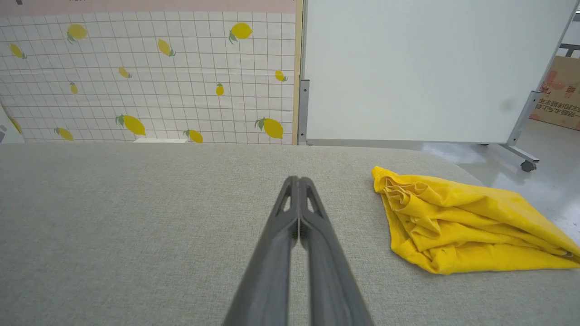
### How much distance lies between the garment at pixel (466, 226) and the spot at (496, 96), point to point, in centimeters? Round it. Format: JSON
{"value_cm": 123}

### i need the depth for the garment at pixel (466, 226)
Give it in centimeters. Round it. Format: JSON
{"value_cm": 23}

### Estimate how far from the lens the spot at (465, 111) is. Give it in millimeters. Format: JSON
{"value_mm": 1092}

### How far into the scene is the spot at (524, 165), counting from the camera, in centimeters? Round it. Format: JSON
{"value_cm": 107}

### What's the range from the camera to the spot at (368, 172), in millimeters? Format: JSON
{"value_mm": 362}

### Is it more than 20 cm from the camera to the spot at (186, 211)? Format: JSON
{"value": true}

